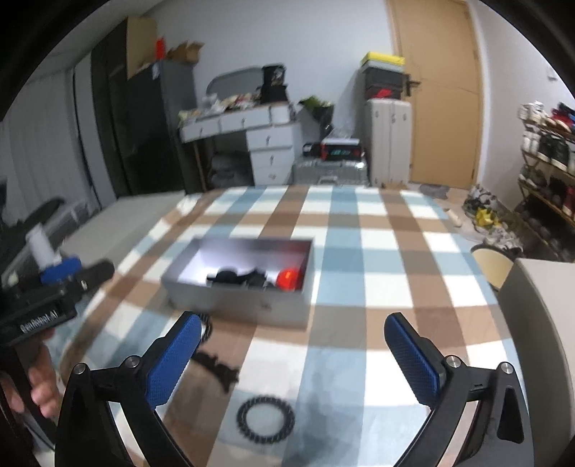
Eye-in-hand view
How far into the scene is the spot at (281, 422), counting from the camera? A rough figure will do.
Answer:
Around 16 centimetres.
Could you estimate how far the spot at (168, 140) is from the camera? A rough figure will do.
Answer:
151 centimetres, roughly.
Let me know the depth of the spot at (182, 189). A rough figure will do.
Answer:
179 centimetres from the camera.
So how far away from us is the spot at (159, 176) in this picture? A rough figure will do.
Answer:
Somewhere near 176 centimetres.
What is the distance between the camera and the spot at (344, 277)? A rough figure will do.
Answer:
31 centimetres or so.
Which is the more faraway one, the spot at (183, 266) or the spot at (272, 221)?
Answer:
The spot at (272, 221) is deeper.
